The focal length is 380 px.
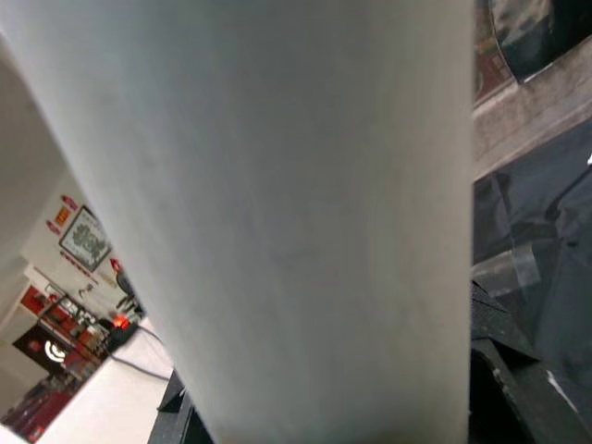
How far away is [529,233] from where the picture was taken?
0.394 meters

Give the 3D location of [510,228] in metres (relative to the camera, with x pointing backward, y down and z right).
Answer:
(-0.425, 0.012, 0.240)

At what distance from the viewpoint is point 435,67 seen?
45 millimetres

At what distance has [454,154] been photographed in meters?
0.050

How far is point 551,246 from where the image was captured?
0.360 meters

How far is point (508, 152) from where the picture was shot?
0.793 meters

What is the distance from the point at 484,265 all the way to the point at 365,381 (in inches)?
15.74

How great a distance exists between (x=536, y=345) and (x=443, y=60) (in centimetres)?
32.6

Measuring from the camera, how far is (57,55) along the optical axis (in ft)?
0.139

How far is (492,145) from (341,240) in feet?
2.844

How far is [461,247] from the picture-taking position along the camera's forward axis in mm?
56

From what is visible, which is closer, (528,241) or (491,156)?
(528,241)

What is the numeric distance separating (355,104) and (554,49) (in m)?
0.850

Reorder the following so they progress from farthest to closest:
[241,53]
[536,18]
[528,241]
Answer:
[536,18] → [528,241] → [241,53]

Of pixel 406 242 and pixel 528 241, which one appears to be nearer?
pixel 406 242

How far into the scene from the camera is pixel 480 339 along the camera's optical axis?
0.222 ft

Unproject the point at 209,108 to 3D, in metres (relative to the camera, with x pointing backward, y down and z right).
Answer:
(-0.041, -0.012, -0.010)

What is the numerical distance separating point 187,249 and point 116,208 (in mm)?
12

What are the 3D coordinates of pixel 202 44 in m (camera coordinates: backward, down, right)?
(-0.039, -0.018, -0.010)

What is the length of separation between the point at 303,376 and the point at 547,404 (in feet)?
0.133

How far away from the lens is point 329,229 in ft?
0.154

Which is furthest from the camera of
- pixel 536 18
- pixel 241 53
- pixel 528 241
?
pixel 536 18

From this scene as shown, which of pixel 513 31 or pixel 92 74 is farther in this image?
pixel 513 31
